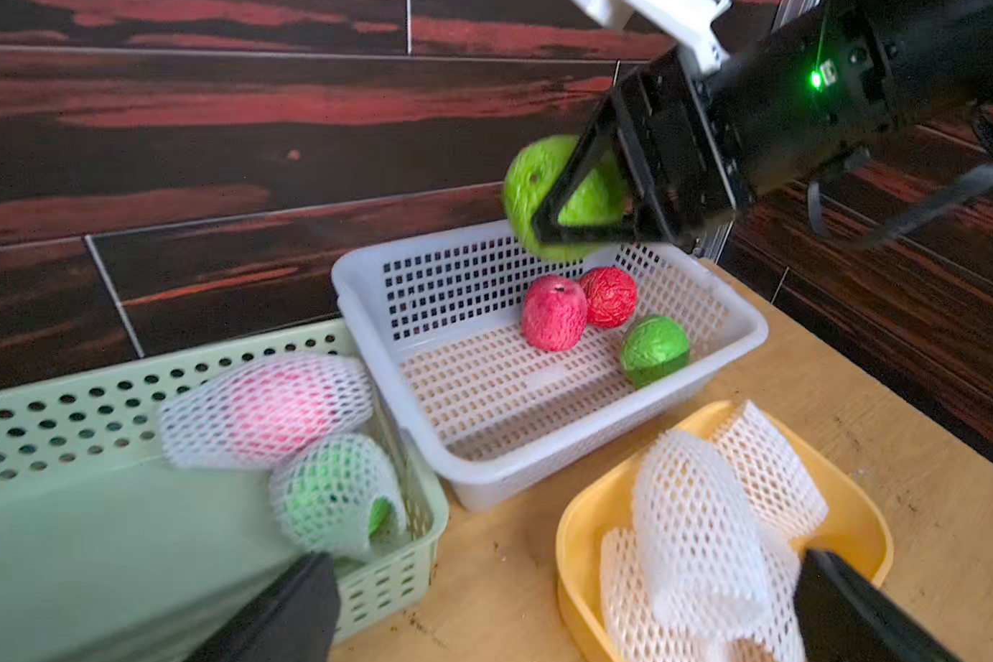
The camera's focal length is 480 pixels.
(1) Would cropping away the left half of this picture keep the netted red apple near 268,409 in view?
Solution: No
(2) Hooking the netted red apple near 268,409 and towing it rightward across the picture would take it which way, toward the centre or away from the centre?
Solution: Toward the centre
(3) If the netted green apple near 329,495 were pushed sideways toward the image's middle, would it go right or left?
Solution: Right
